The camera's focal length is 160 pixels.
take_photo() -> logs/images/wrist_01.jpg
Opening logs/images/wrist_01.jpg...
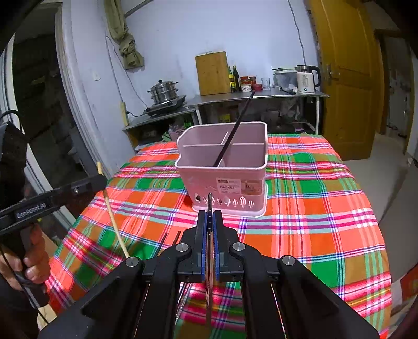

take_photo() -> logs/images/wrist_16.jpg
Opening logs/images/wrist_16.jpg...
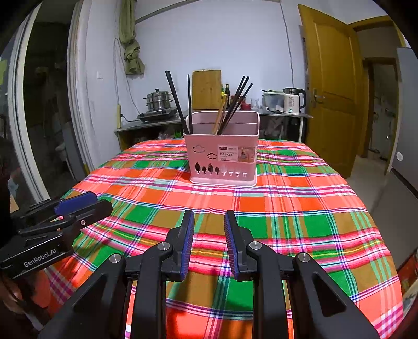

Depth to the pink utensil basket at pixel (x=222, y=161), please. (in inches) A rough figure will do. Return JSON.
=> {"answer_in": 12}
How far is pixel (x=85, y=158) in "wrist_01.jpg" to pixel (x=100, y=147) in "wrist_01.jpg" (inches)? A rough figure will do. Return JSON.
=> {"answer_in": 32}
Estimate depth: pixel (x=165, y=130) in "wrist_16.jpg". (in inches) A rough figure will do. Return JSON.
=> {"answer_in": 56}
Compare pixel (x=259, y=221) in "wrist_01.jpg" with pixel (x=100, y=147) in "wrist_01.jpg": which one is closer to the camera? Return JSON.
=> {"answer": "pixel (x=259, y=221) in \"wrist_01.jpg\""}
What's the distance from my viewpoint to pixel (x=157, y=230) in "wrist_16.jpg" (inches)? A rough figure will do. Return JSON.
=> {"answer_in": 9}
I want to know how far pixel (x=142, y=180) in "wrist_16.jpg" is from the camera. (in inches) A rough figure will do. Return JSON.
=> {"answer_in": 14}
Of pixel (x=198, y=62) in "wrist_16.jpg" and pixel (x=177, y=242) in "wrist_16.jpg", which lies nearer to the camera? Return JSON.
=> {"answer": "pixel (x=177, y=242) in \"wrist_16.jpg\""}
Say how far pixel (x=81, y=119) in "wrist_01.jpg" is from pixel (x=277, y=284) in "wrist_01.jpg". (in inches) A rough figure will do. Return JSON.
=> {"answer_in": 59}
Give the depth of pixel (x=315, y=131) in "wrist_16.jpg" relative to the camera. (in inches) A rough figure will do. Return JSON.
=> {"answer_in": 50}
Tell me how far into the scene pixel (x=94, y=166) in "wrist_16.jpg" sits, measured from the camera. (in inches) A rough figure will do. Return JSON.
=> {"answer_in": 47}
